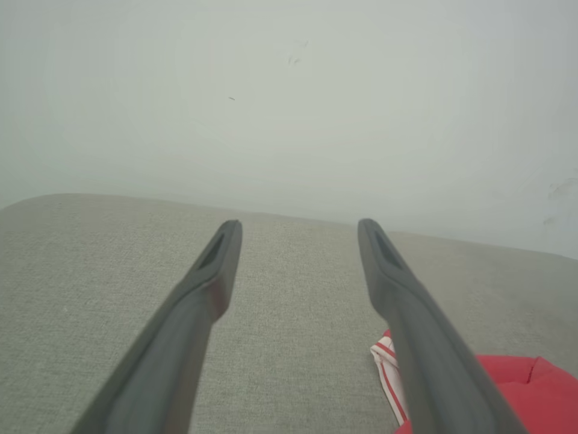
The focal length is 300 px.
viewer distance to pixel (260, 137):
24 inches
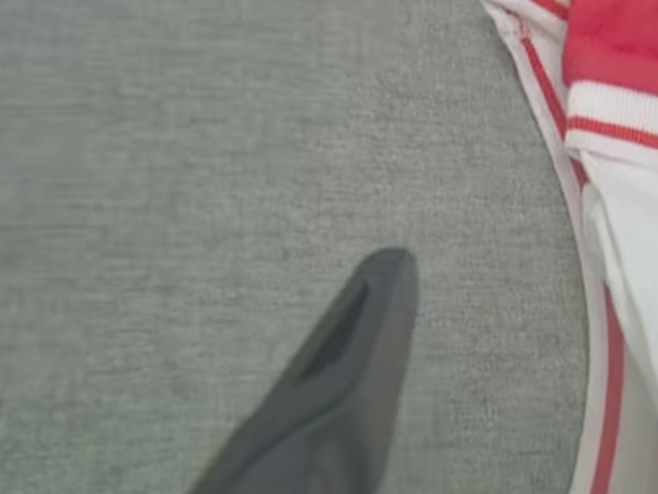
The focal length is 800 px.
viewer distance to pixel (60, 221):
8 inches
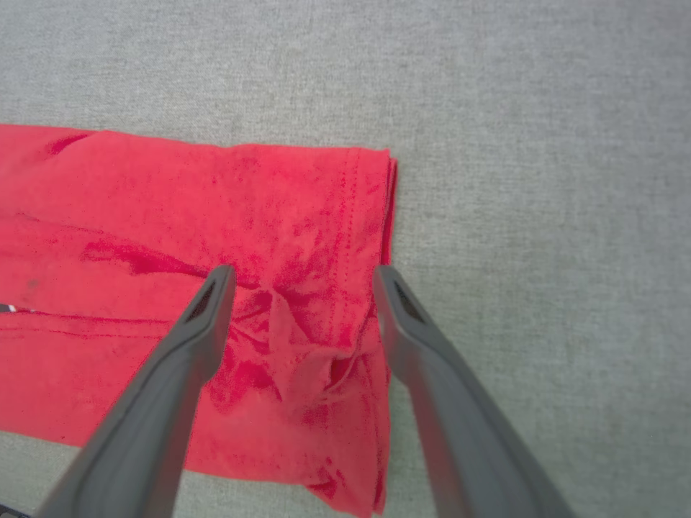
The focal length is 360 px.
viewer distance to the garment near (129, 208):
6 inches
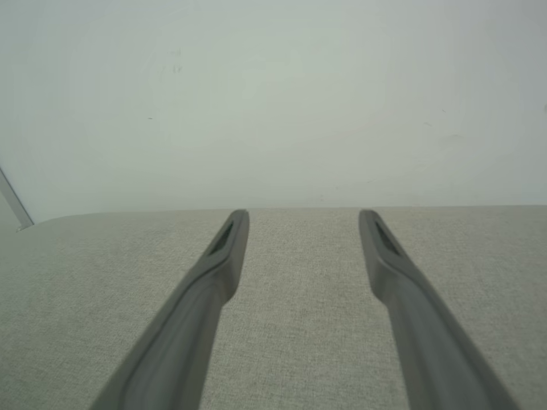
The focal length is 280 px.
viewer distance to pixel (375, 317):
10 inches
